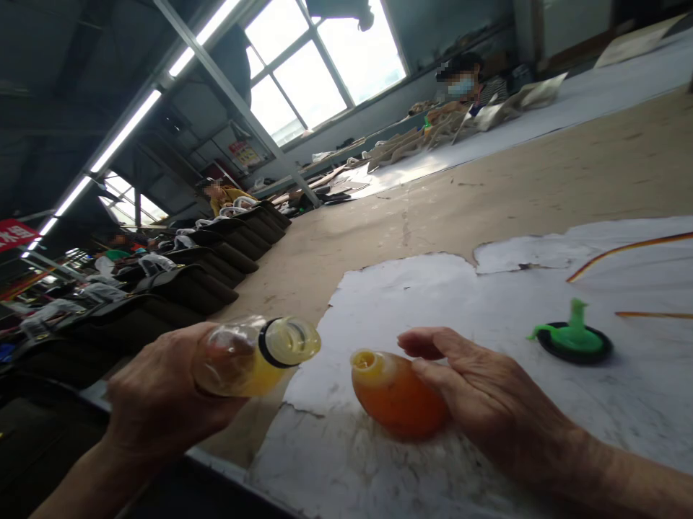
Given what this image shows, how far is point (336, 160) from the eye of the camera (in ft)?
11.530

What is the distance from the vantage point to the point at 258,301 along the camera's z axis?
50.2 cm

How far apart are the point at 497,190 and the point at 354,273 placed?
0.371 metres

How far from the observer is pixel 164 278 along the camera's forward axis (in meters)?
0.471

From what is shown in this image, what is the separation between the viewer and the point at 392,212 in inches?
25.37

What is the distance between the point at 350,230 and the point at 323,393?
508mm

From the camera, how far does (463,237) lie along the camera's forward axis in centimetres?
41.9

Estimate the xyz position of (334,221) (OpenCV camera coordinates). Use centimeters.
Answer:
(-4.4, -16.7, 76.7)

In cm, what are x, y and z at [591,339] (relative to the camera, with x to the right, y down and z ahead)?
(18.0, 8.0, 19.5)

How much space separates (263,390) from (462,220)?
1.624ft

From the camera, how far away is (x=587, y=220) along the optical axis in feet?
1.112

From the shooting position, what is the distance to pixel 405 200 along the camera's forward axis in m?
0.684

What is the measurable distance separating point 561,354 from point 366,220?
0.542 metres

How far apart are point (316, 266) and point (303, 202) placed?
62.2 centimetres

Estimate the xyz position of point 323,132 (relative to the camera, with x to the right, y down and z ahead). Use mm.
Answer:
(-439, -3087, 4200)

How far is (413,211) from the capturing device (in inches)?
23.44

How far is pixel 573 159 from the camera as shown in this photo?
49.8cm
